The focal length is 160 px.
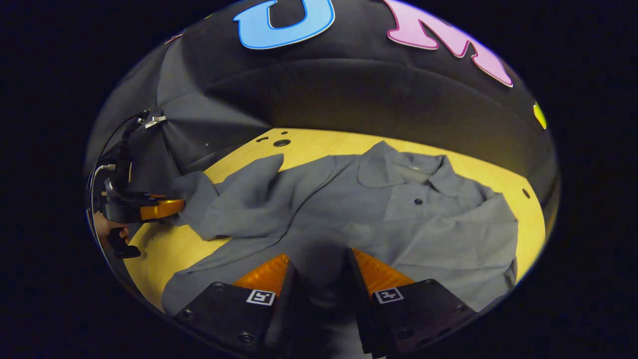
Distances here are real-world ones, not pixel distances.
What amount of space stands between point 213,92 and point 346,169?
0.48 metres

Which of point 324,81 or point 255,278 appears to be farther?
point 324,81

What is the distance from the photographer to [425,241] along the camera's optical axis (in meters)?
0.16

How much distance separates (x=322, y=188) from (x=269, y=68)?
13.67 inches

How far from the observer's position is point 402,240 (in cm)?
17.0

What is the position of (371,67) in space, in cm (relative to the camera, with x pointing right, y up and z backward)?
(12.0, 30.5, -26.3)

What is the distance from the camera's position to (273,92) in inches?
13.95

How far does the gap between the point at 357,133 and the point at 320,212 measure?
1.121ft

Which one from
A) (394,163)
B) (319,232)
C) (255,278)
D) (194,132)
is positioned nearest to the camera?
(255,278)

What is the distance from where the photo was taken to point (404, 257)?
0.15m

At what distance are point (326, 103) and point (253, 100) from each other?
0.719ft

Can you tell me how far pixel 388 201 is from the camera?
0.774 ft

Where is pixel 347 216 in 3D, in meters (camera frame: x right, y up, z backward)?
(0.040, -0.053, -0.223)

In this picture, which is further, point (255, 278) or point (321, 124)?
point (321, 124)

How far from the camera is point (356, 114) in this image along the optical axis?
1.341 feet

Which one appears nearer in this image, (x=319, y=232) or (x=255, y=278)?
(x=255, y=278)

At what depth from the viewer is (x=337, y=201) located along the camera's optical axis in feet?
0.84

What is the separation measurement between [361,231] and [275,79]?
418 millimetres

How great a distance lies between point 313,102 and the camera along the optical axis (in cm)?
38.8

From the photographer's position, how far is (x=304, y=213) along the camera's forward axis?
241mm

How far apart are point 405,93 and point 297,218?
395 millimetres

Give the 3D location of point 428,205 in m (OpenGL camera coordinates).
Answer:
(0.178, -0.040, -0.218)

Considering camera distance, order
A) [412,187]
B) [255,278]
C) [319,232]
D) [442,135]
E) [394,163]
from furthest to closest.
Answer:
1. [442,135]
2. [394,163]
3. [412,187]
4. [319,232]
5. [255,278]
